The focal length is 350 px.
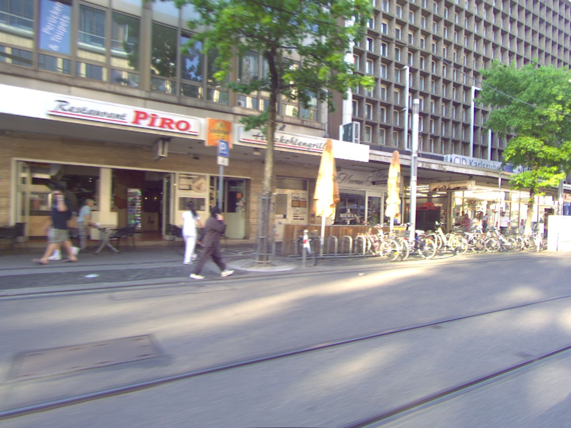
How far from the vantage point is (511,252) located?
14196mm

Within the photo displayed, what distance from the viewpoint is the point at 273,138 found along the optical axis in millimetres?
11118

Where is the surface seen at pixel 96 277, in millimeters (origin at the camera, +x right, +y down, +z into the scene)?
(-3817, 1235, 7126)

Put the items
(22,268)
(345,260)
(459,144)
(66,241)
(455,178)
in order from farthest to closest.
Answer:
(459,144) > (455,178) > (345,260) > (66,241) > (22,268)

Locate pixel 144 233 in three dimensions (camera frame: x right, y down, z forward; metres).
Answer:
(-5.89, 0.78, 14.78)

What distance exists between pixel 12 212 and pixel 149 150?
4.17 meters

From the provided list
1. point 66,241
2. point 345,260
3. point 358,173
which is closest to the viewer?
point 66,241

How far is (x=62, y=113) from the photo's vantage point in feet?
27.3

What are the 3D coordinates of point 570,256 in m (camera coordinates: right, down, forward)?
(11.00, 1.59, 13.42)

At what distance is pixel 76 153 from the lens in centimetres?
1081

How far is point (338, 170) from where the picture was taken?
633 inches

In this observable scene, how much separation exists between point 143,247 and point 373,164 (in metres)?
9.85

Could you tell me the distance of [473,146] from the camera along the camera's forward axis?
842 inches

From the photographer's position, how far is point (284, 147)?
11.4 m

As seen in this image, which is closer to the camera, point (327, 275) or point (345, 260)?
point (327, 275)

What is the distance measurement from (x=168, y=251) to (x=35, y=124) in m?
4.75

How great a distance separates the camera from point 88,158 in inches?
432

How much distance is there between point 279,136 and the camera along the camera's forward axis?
1121cm

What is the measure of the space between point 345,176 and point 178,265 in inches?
383

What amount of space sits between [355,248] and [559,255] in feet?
28.4

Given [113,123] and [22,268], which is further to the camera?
[113,123]

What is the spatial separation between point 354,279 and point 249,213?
6788 millimetres

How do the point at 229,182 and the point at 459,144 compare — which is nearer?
the point at 229,182
